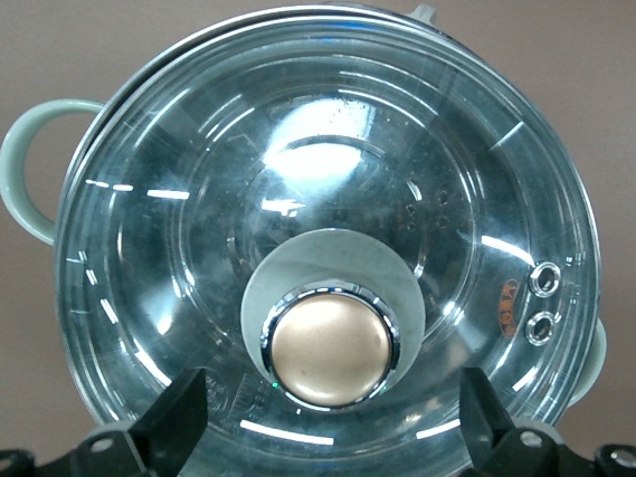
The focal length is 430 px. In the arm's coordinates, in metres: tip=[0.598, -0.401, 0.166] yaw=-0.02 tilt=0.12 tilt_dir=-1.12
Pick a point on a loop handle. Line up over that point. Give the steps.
Loop handle: pixel (15, 169)
Where the gripper would land: (333, 377)
Error right in the image: about -0.145 m
Error up in the image: about 0.078 m
Image right, in the arm's axes = (cos(yaw), sin(yaw)) = (cos(-0.02), sin(-0.02)) = (1.000, -0.020)
Image up, in the arm's axes = (-sin(yaw), cos(yaw)) = (0.020, 1.000)
Move = error right * image right + error up * image up = -0.145 * (1.000, -0.020) + 0.078 * (0.020, 1.000) = (-0.143, 0.081) m
Target = tip + move = (0.598, -0.401) + (-0.143, 0.081) = (0.455, -0.320) m
Distance to move = sqrt((-0.143)^2 + 0.081^2) = 0.164 m
Lined up to begin with (within 0.02 m)? 0.164 >= 0.02, so no
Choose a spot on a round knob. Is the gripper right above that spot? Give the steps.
Round knob: pixel (330, 344)
Where the gripper would land: (333, 377)
Error right in the image: about -0.001 m
Error up in the image: about 0.026 m
Image right, in the arm's axes = (cos(yaw), sin(yaw)) = (cos(-0.02), sin(-0.02)) = (1.000, -0.020)
Image up, in the arm's axes = (-sin(yaw), cos(yaw)) = (0.020, 1.000)
Move = error right * image right + error up * image up = -0.001 * (1.000, -0.020) + 0.026 * (0.020, 1.000) = (0.000, 0.026) m
Target = tip + move = (0.598, -0.401) + (0.000, 0.026) = (0.598, -0.375) m
Distance to move = sqrt(0.000^2 + 0.026^2) = 0.026 m
Lined up (within 0.02 m)? 0.026 >= 0.02, so no
